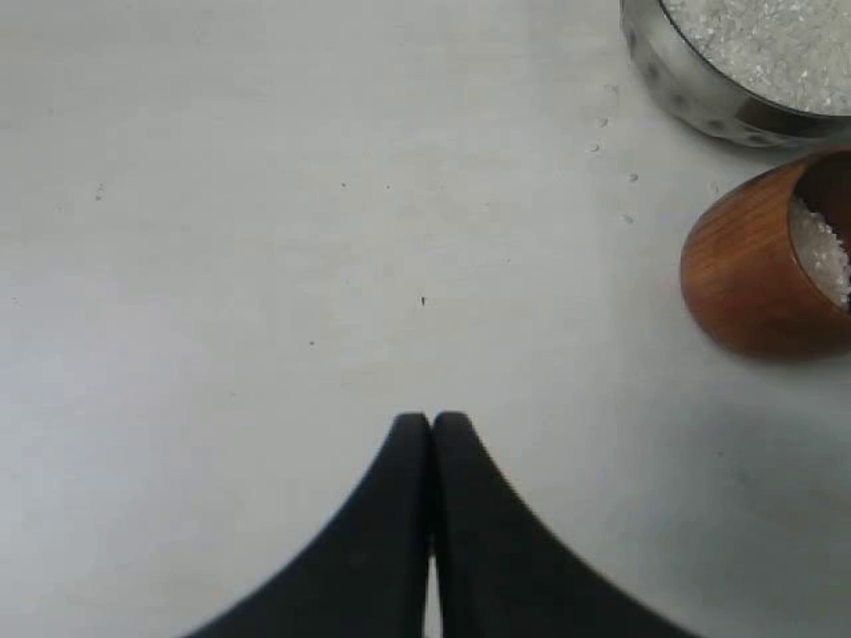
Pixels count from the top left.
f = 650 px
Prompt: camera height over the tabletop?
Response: Approximately 265 mm.

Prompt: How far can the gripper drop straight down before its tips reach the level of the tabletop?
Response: Approximately 143 mm.

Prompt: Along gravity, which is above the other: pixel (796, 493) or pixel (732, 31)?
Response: Pixel (732, 31).

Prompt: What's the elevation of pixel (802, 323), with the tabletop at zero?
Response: Approximately 64 mm.

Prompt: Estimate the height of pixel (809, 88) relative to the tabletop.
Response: Approximately 56 mm.

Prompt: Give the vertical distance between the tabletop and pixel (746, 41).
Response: Approximately 57 mm.

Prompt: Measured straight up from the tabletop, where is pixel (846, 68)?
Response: Approximately 54 mm.

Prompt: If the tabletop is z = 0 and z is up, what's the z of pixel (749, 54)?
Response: Approximately 57 mm.

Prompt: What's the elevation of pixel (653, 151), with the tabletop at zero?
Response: Approximately 0 mm.

